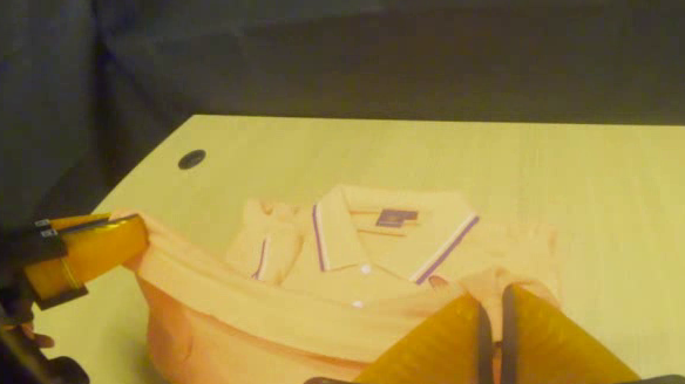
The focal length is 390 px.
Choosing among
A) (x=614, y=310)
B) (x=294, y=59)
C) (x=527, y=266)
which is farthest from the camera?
(x=294, y=59)

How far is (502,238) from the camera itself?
325 mm

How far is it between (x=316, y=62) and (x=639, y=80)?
47.0 cm

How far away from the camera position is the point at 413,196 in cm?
40.2

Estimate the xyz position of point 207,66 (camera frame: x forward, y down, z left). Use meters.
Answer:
(0.663, -0.248, 0.283)

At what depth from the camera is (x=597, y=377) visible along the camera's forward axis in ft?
0.236

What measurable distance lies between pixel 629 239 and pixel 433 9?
38.3 cm

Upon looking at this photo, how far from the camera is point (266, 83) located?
617 mm

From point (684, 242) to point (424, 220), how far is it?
0.863 feet

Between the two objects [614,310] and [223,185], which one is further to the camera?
[223,185]

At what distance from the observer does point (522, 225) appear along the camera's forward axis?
0.329 meters

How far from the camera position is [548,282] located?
27.5 cm

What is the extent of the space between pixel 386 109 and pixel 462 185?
208 mm

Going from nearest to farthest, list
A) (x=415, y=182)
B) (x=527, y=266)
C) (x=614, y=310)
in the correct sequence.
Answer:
(x=614, y=310), (x=527, y=266), (x=415, y=182)

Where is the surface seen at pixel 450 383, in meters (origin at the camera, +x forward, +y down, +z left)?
(0.087, 0.059, -0.022)

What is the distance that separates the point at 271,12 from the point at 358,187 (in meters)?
0.339

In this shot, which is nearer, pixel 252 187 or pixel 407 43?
pixel 407 43

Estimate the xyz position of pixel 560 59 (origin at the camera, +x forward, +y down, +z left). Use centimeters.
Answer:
(38.0, -18.8, -26.4)

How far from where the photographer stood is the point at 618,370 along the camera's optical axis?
7.2 centimetres

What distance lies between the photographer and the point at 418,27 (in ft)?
1.429

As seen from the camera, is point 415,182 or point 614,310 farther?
point 415,182

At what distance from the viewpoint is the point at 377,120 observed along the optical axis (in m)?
0.567

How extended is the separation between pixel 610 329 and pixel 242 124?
64.3 cm
